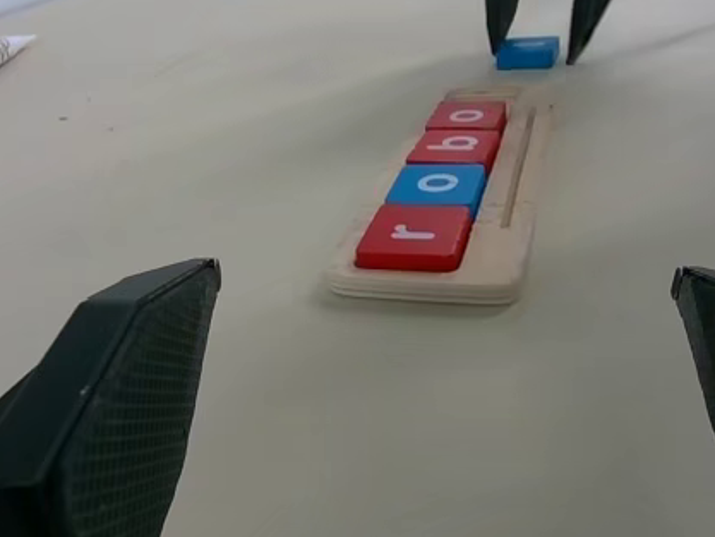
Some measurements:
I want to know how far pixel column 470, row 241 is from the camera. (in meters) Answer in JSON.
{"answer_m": 0.208}

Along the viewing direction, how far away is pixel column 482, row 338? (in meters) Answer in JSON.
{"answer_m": 0.179}

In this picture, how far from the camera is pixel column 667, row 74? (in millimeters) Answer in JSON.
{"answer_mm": 311}

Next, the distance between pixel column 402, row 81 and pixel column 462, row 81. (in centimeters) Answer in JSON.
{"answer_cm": 3.3}

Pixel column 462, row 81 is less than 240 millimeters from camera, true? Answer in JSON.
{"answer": false}

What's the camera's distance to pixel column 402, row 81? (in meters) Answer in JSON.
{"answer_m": 0.358}

